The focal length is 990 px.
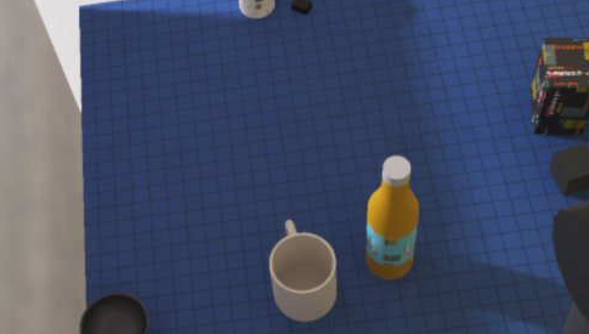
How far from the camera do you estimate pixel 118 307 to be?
4.147 ft

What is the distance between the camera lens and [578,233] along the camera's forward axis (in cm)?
60.9

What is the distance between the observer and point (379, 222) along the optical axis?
1.161 meters

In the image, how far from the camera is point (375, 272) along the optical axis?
1277 millimetres

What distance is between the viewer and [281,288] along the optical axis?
1.191 m

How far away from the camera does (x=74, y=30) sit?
2.661 m

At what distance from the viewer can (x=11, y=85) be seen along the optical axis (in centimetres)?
131.1

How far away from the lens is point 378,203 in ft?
3.773

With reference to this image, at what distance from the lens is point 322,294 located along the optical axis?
120.0cm
